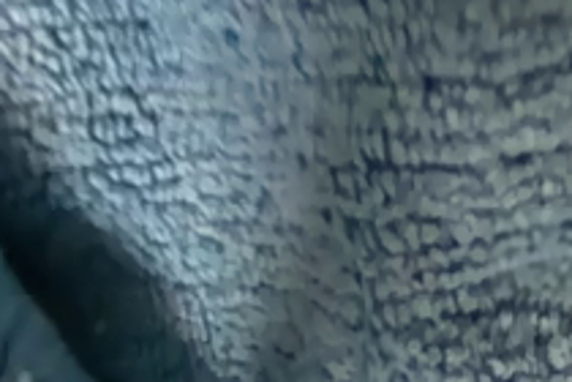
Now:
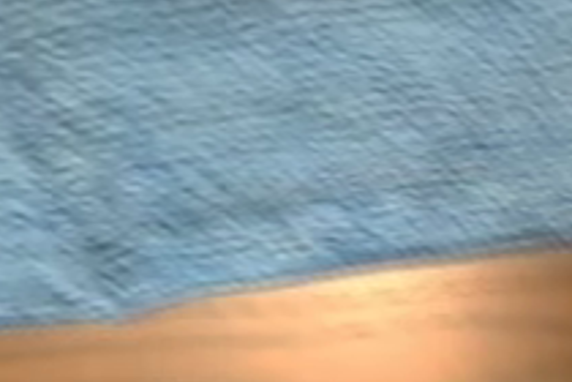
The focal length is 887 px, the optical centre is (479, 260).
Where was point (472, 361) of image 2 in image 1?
out of view
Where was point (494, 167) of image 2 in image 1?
out of view
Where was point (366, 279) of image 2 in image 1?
out of view
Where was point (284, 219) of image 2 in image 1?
out of view
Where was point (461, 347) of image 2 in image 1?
out of view
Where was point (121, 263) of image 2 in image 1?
out of view
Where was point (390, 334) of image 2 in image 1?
out of view
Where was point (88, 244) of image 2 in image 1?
out of view
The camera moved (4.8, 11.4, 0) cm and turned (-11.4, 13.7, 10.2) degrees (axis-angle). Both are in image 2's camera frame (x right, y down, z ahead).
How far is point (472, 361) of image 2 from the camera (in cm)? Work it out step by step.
Match in image 1: out of view, so can't triangulate
Depth ≈ 21.2 cm
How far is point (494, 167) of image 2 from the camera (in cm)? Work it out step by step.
Match in image 1: out of view, so can't triangulate
Depth ≈ 17.8 cm
